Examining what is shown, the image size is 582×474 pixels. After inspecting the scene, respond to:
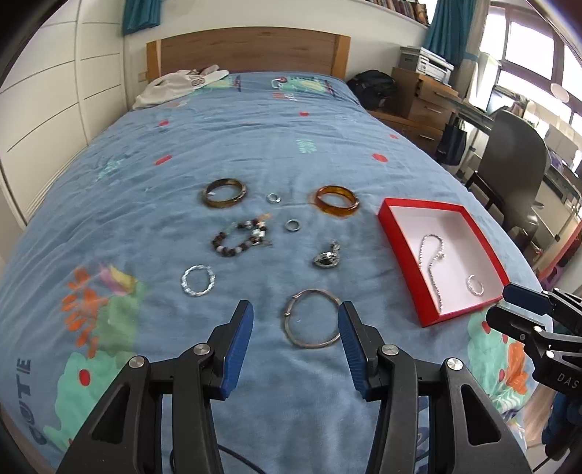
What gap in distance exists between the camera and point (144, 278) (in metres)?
0.245

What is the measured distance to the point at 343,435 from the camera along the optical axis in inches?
5.87

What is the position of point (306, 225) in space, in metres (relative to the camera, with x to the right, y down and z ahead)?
(0.023, -0.017, 0.329)

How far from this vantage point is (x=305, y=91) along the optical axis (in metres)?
1.118

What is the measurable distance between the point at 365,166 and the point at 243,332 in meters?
0.499

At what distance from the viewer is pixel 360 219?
1.130 ft

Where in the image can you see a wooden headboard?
[250,49]

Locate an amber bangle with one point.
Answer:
[337,201]

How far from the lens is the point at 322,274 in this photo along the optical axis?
0.275 m

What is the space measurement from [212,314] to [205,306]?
1.4 cm

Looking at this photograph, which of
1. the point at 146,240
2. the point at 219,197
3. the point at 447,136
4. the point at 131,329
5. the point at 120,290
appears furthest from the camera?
the point at 447,136

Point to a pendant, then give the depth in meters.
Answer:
(327, 257), 0.285 meters

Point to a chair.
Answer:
(510, 163)

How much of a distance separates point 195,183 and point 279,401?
1.214 feet

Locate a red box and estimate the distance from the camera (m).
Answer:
(399, 235), 0.292 m

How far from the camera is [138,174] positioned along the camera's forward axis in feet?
1.331

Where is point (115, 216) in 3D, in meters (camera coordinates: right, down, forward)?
(-0.310, -0.040, 0.309)

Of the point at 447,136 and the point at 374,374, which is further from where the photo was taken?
the point at 447,136

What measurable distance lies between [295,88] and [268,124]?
710 mm

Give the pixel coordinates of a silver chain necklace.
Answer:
(437, 257)

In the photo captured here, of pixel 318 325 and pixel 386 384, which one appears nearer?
pixel 386 384

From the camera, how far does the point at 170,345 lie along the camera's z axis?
19.6cm

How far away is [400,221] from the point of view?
361mm
